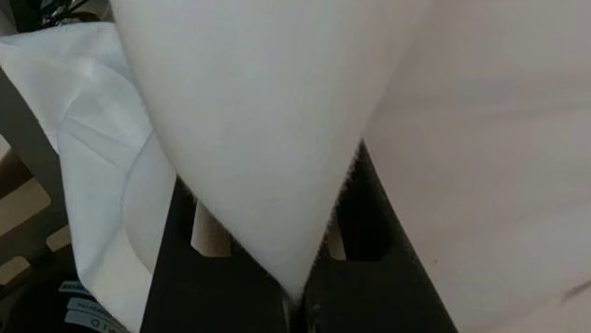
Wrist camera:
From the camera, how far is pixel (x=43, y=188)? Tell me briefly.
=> Seen from the camera, pixel (x=43, y=188) lies at a depth of 34.6 centimeters.
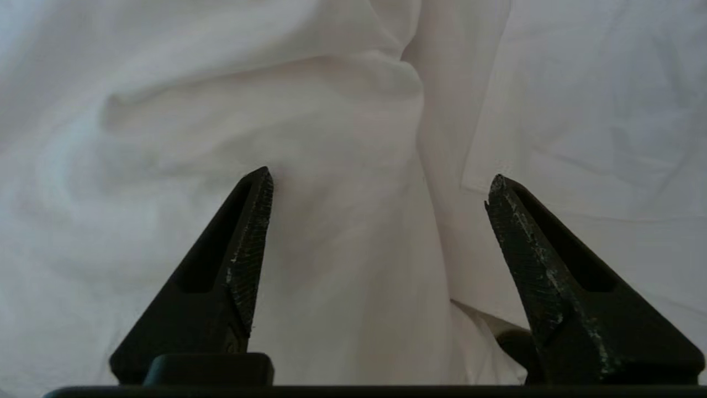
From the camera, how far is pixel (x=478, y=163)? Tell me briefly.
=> Seen from the camera, pixel (x=478, y=163) lies at a depth of 20.4 centimeters.
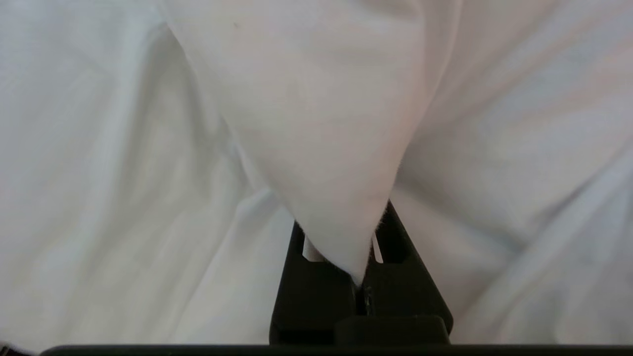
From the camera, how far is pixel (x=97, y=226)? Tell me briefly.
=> Seen from the camera, pixel (x=97, y=226) lies at a depth of 15.1 centimeters.
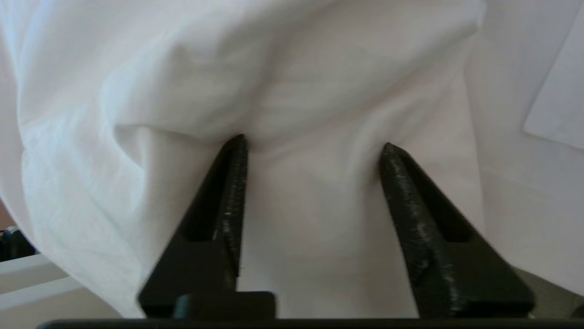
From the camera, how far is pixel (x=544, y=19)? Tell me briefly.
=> Seen from the camera, pixel (x=544, y=19) lies at a depth of 13.8 centimeters.
